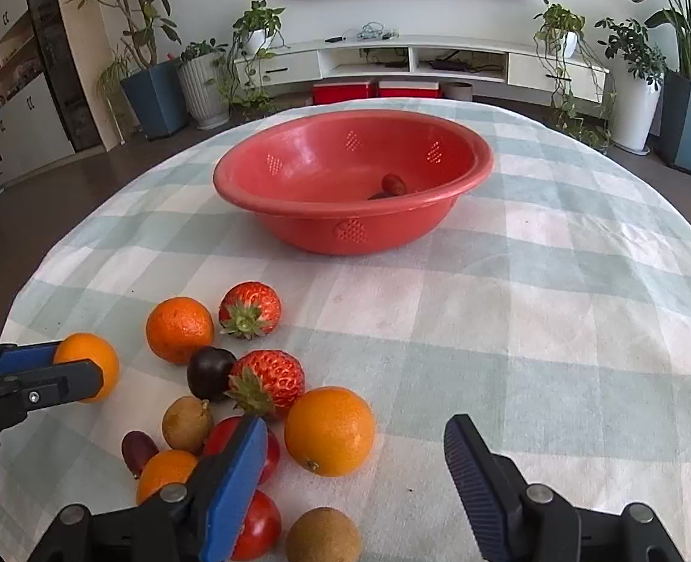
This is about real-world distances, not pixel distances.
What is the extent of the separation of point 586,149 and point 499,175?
0.180 meters

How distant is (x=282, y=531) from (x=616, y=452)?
157 millimetres

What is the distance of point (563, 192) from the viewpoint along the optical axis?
29.4cm

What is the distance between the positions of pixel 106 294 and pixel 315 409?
223 mm

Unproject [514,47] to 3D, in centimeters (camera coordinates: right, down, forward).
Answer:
(85.1, -124.3, 149.6)

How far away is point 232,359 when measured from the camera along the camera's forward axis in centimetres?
17.1

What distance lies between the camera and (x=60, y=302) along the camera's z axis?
0.260m

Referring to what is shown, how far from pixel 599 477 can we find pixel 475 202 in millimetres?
224

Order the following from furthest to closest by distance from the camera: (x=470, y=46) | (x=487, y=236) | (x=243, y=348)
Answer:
(x=470, y=46) → (x=487, y=236) → (x=243, y=348)

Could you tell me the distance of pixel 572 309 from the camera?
0.192m

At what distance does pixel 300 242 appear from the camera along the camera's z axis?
0.229m

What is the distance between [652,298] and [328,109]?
488mm

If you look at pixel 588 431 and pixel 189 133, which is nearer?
pixel 588 431

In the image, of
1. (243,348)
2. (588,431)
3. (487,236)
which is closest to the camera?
(588,431)

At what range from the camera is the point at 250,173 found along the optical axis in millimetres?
274

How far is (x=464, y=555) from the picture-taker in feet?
0.355

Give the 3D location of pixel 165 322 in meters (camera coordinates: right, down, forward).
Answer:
(-0.094, 0.020, 0.176)

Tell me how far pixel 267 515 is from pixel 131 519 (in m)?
0.064

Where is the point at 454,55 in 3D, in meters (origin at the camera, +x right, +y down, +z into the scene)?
(0.603, -1.313, 1.775)

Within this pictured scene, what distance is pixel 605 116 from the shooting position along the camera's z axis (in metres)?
1.508

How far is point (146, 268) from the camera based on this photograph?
0.894ft

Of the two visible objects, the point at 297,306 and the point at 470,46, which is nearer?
the point at 297,306

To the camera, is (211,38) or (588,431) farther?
(211,38)
